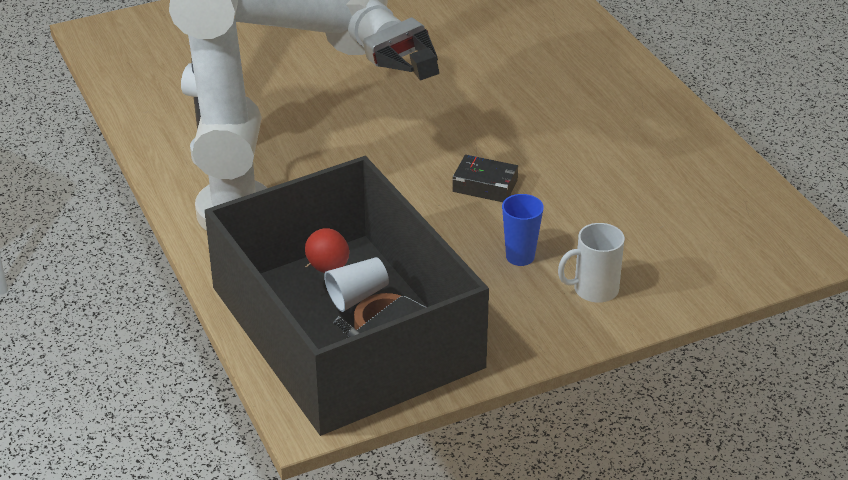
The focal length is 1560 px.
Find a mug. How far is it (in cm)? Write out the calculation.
Location: (596, 262)
Edge pixels: (586, 299), (594, 223)
Size in pixels = √((594 − 586)² + (299 − 223)²) = 76 px
Physical size ≈ 12.8 cm
Distance from the camera = focal length × physical size / size in pixels = 1560 × 12.8 / 76 = 262.7 cm
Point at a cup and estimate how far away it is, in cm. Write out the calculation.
Location: (521, 227)
Edge pixels: (523, 194), (523, 265)
Size in pixels = 265 − 194 = 71 px
Physical size ≈ 12.3 cm
Distance from the camera = focal length × physical size / size in pixels = 1560 × 12.3 / 71 = 270.3 cm
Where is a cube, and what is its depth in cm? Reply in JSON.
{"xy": [424, 64], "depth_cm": 257.9}
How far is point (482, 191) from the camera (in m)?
2.844
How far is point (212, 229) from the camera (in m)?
2.549
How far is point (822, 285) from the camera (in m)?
2.667
